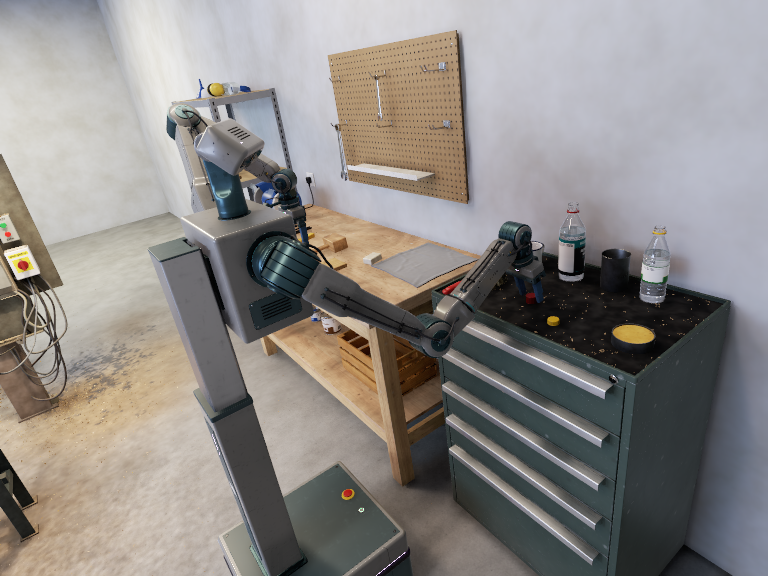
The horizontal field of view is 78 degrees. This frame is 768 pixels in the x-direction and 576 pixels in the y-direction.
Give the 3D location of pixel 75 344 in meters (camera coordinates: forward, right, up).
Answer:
(3.744, -2.420, -0.443)

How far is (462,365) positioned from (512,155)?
755 mm

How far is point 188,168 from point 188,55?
3276 mm

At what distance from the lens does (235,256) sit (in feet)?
3.449

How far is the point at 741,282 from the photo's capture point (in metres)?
1.225

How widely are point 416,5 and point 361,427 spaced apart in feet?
6.234

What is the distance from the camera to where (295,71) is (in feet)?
8.823

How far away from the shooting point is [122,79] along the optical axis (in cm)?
660.8

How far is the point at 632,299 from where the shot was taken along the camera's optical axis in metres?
1.351

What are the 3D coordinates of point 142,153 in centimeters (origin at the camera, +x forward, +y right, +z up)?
(699.9, -354.1, 197.2)

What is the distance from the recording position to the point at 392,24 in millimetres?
1921

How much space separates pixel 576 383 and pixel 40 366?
3.816m

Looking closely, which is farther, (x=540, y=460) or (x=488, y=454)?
(x=488, y=454)

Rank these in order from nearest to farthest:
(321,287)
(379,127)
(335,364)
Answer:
(321,287) → (379,127) → (335,364)

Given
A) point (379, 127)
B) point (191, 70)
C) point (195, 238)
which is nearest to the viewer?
point (195, 238)

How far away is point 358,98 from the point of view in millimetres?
2251

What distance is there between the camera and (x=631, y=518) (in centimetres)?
127.1

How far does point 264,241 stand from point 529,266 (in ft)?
2.337

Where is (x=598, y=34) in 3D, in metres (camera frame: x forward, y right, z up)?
(1.291, 0.580, 0.686)

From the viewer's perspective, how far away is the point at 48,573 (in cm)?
192.2

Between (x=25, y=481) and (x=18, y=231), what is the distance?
1.321 meters

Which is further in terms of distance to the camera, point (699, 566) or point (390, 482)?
point (390, 482)

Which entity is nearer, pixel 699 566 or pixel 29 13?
pixel 699 566
